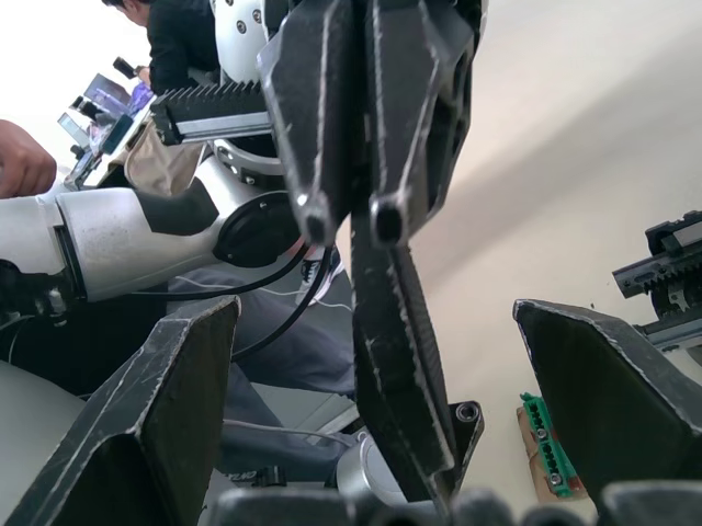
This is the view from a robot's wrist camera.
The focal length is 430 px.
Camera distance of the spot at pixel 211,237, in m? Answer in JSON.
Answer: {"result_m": 0.265}
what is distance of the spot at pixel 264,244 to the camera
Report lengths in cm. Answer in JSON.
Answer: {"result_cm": 27.8}
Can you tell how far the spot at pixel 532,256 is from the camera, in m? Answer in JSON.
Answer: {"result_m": 0.288}
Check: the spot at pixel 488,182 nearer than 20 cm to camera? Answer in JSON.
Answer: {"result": false}
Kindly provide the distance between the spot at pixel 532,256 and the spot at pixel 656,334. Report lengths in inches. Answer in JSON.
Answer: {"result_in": 5.3}
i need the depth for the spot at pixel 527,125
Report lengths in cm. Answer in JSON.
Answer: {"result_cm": 34.9}
